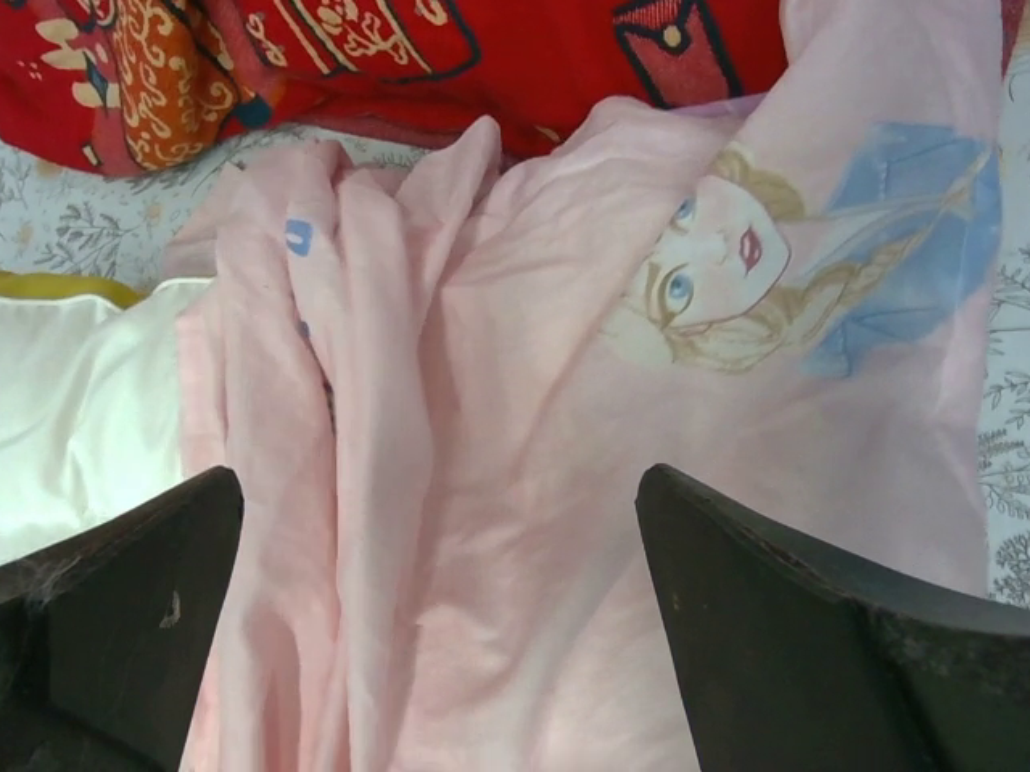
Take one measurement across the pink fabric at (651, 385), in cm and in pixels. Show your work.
True span ≈ 25.0 cm
Opposite edges: (186, 393), (981, 381)
Span in the image = √((981 − 186)² + (393 − 381)²) = 795 px
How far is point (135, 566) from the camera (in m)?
0.098
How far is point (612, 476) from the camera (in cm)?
21.8
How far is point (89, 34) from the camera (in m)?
0.404
